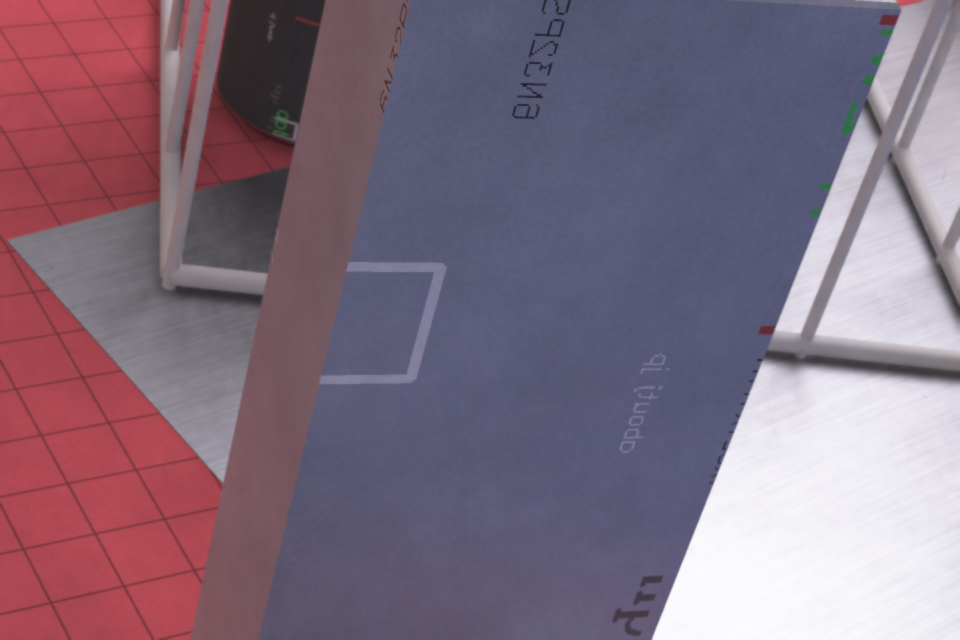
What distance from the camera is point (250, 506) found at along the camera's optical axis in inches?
16.02

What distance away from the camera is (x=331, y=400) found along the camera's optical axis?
368mm

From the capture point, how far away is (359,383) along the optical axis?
0.367 m

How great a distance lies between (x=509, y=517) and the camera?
0.399 m

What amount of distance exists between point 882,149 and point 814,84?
0.192 metres

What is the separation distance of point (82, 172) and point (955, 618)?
0.810 ft

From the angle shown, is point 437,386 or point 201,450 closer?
point 437,386

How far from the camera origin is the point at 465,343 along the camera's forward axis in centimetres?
36.8

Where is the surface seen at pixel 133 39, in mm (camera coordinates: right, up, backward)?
(-99, 80, -627)

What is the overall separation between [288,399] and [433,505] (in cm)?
3.3

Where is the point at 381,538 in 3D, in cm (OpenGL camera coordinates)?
(-1.8, -3.9, -39.3)

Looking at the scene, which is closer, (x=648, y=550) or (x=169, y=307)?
(x=648, y=550)

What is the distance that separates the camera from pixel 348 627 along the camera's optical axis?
0.407m

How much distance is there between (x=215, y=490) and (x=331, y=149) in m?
0.152

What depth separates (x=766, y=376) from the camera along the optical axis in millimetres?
570

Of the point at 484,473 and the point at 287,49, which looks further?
the point at 287,49

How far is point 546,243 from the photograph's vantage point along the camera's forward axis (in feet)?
1.176

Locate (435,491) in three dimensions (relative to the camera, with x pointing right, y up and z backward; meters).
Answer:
(-0.008, -0.030, -0.389)

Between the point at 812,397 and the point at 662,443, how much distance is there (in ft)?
0.583

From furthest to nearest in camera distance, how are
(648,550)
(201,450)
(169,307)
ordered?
(169,307) → (201,450) → (648,550)

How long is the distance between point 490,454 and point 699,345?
0.041m

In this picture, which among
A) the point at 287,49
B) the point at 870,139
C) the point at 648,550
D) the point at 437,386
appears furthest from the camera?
the point at 870,139

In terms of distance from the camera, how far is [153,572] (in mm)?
467
